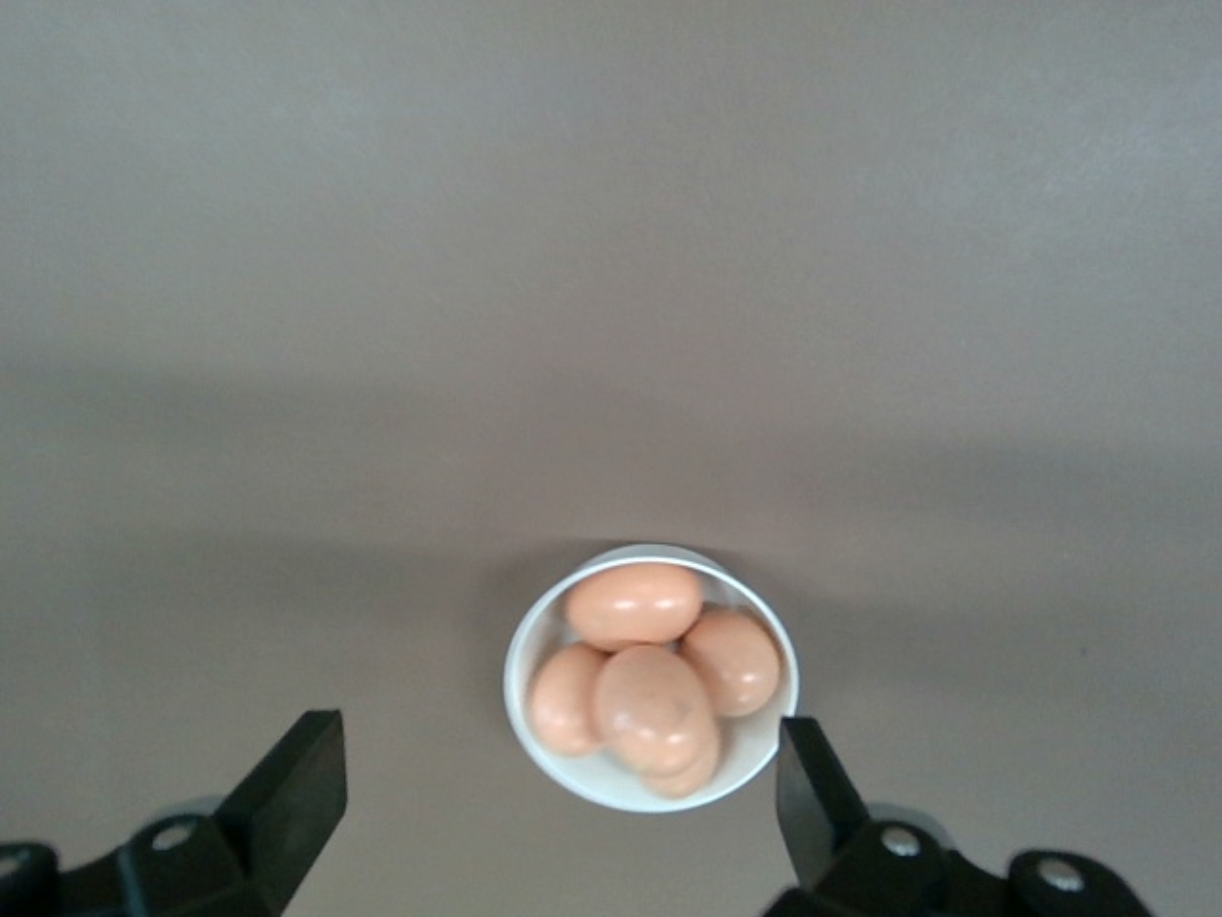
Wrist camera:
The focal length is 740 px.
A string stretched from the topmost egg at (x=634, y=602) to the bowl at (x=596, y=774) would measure 8.1 centimetres.
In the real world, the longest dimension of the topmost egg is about 5.7 centimetres.
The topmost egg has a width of 3.3 centimetres.
